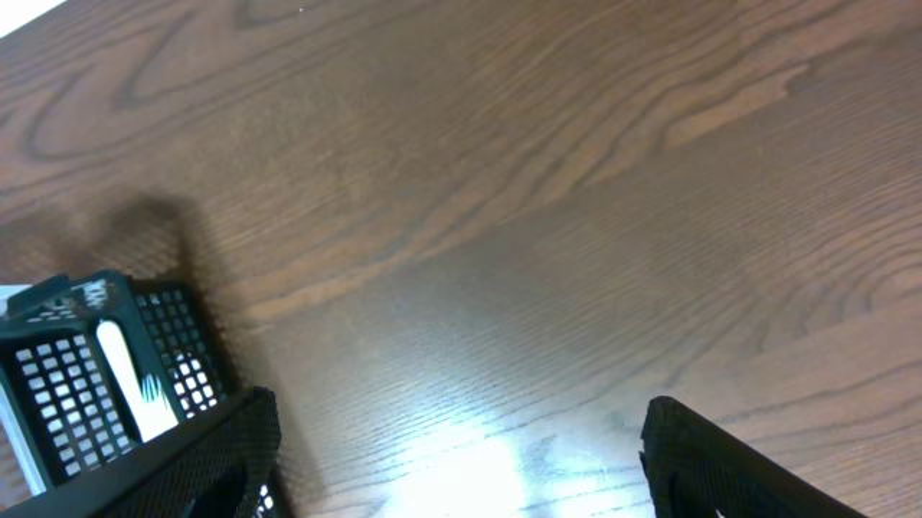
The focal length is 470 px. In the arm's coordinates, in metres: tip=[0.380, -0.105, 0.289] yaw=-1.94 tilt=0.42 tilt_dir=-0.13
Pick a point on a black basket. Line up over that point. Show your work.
Black basket: pixel (68, 407)
Going straight down, the gripper lands at: (496, 292)
Error right in the image ≈ -0.356 m
Error up in the image ≈ -0.099 m
Image right, in the arm's axes = (cos(yaw), sin(yaw)) = (cos(-1.94), sin(-1.94)) = (-0.361, -0.933)
Image up, in the arm's axes = (-sin(yaw), cos(yaw)) = (0.933, -0.361)
Move = error right * image right + error up * image up = -0.356 * (-0.361, -0.933) + (-0.099) * (0.933, -0.361) = (0.036, 0.368) m
Target = tip + move = (0.380, -0.105) + (0.036, 0.368) = (0.416, 0.263) m
Length of the move = sqrt(0.036^2 + 0.368^2) = 0.370 m
Lined up before the move (within 0.02 m)? 0.370 >= 0.02, so no
